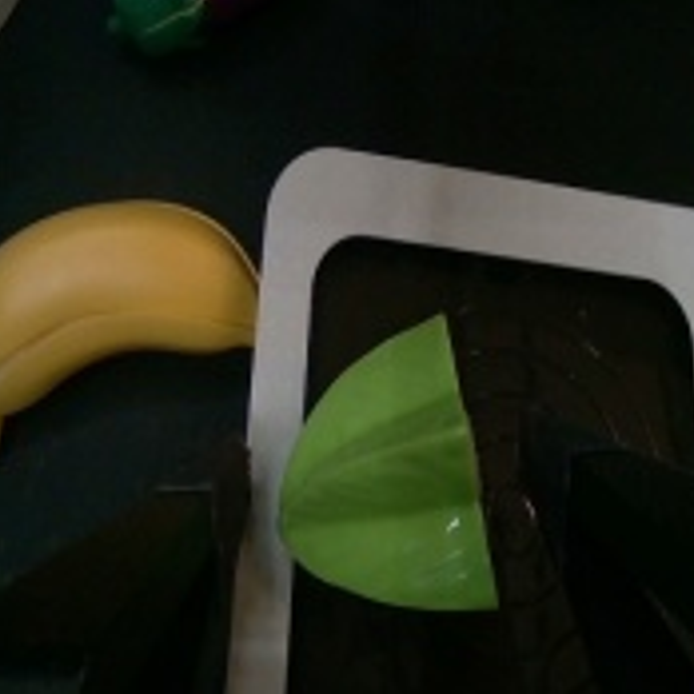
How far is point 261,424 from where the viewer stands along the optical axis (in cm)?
15.9

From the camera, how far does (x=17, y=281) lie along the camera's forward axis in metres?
0.169

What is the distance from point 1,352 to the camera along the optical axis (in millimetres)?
169

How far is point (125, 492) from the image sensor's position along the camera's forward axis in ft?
0.597
